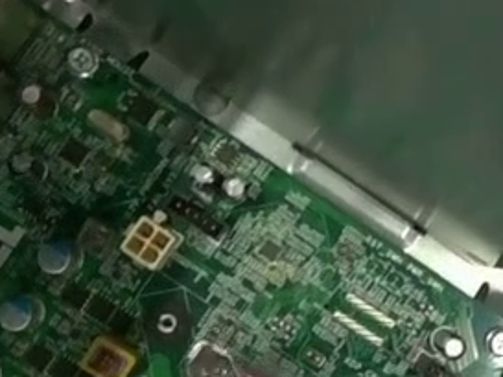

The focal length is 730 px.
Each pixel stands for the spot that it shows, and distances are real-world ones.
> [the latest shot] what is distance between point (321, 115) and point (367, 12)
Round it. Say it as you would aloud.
Seven centimetres
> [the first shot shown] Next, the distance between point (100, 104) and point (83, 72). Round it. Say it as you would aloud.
One centimetre
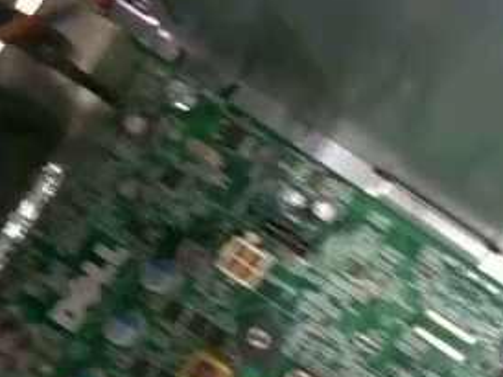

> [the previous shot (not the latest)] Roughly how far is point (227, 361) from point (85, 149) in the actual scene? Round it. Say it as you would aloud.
Seven centimetres
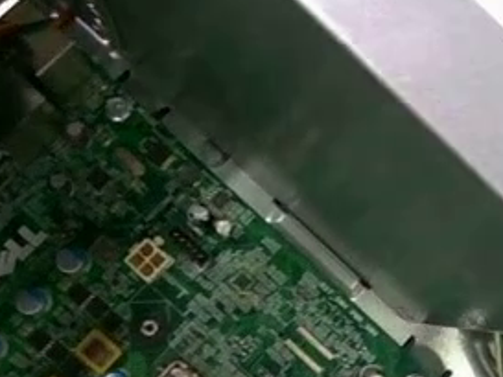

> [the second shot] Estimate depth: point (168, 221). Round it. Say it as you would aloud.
Twenty-one centimetres
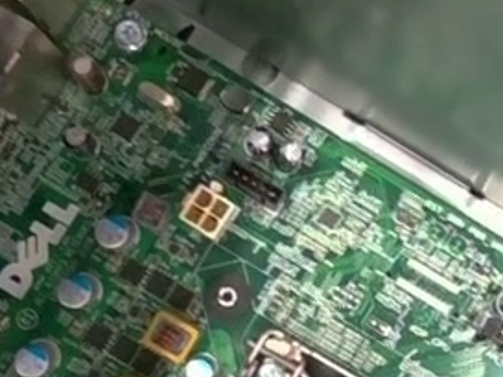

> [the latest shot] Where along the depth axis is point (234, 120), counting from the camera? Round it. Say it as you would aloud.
Nineteen centimetres
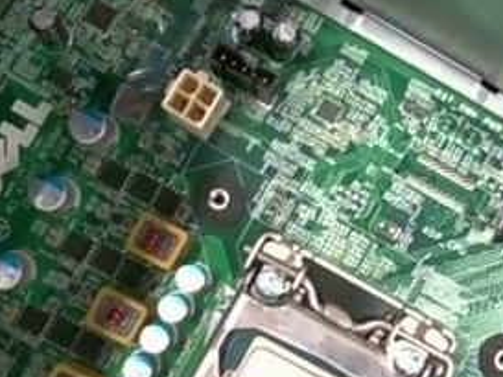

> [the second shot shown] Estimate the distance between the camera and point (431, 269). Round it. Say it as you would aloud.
Twenty centimetres
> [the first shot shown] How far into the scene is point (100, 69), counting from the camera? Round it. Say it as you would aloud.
Twenty centimetres
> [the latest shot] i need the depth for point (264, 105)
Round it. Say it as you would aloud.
Seventeen centimetres
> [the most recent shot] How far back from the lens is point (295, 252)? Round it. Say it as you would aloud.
Sixteen centimetres
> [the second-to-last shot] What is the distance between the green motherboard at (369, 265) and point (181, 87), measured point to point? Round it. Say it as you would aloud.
Seven centimetres
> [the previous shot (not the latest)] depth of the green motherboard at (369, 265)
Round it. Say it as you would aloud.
Eighteen centimetres
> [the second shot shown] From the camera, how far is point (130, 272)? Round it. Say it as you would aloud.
Twenty-one centimetres
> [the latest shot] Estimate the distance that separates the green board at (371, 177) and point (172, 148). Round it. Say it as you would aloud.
Five centimetres
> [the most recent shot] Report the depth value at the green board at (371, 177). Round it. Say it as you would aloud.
Seventeen centimetres
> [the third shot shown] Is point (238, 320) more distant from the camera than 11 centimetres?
Yes
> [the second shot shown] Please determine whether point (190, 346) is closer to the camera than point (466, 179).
No
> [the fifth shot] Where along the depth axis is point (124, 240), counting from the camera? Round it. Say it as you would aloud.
Seventeen centimetres
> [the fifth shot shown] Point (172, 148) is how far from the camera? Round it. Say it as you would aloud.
Seventeen centimetres
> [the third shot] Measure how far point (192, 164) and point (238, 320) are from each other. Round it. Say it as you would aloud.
Five centimetres
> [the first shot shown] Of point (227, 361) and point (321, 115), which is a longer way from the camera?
Point (227, 361)
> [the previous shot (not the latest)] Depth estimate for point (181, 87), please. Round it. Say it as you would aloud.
Nineteen centimetres
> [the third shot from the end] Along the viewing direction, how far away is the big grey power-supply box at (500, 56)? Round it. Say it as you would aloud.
Ten centimetres
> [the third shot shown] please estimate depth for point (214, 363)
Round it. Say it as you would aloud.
Twenty-three centimetres
